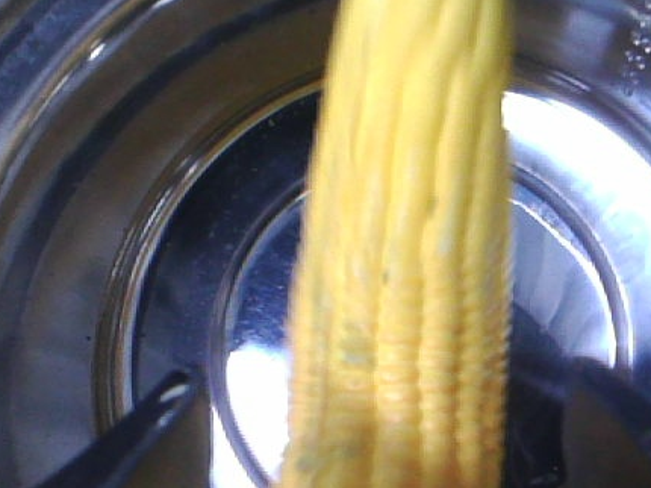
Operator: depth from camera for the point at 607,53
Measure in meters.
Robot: 0.185 meters
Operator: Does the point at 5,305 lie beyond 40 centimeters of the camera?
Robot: no
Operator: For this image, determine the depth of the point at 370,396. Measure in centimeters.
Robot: 13.1 centimeters
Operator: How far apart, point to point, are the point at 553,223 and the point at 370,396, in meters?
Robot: 0.123 meters
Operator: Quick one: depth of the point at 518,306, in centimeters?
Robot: 22.4 centimeters
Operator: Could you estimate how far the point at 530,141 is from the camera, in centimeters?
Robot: 21.6 centimeters
